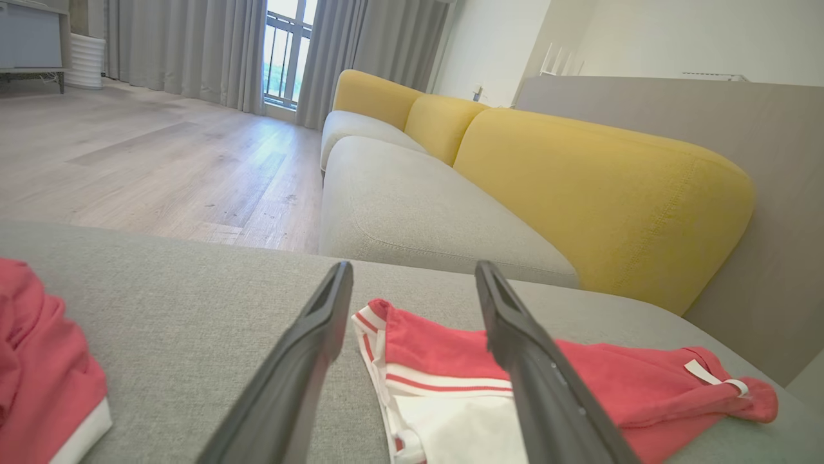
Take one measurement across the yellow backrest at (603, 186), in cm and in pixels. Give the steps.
Actual span ≈ 40.9 cm
Edge pixels: (579, 276), (619, 128)
Span in pixels = √((619 − 579)² + (276 − 128)²) = 153 px
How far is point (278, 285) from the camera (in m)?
0.293
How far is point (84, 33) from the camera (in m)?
2.082
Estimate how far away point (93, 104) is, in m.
1.873
